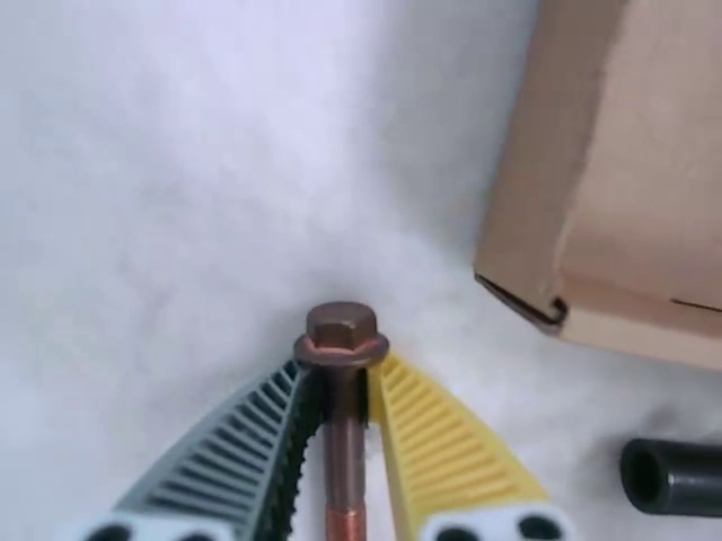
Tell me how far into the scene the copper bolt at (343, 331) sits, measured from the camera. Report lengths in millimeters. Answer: 108 mm
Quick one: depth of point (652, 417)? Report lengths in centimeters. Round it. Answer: 14 cm
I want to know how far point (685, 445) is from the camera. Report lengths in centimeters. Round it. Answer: 13 cm
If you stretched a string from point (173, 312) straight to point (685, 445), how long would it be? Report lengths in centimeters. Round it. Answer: 14 cm
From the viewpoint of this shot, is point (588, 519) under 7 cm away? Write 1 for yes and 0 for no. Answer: 0
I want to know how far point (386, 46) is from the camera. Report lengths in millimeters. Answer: 123 mm
